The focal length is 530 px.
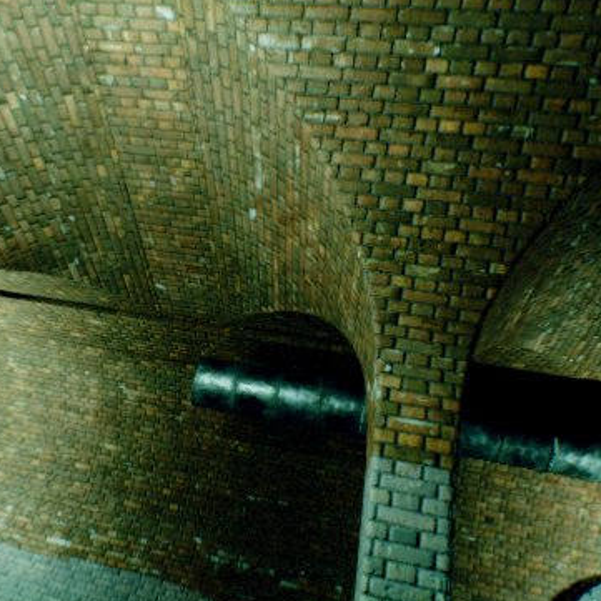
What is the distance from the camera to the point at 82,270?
599 cm

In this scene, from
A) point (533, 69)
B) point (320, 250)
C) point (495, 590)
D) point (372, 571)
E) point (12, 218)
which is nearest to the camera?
point (372, 571)

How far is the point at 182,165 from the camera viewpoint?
5.01m

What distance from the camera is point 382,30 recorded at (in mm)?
3730

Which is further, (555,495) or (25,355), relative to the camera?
(25,355)

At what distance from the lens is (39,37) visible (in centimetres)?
422

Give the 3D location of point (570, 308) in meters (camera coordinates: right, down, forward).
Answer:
(2.47, 0.10, 5.17)

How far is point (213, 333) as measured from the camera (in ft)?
21.9

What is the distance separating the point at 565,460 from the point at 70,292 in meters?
6.08

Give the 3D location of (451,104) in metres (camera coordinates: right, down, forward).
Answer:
(1.01, -1.32, 3.80)

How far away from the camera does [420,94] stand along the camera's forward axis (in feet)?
12.5

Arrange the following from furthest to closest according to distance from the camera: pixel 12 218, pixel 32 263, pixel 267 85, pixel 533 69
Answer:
1. pixel 32 263
2. pixel 12 218
3. pixel 267 85
4. pixel 533 69

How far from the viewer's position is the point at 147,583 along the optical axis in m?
7.01

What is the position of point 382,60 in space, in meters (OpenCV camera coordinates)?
(0.54, -1.62, 3.79)

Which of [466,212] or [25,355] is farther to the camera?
[25,355]

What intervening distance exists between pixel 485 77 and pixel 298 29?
1.30 m

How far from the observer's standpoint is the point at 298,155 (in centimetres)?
417

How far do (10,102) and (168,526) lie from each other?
19.3 feet

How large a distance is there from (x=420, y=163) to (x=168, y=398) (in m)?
5.38

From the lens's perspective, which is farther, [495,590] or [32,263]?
[495,590]

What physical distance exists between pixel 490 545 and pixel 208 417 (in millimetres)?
4250

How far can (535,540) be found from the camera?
7.26 m

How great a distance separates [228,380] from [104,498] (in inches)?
130
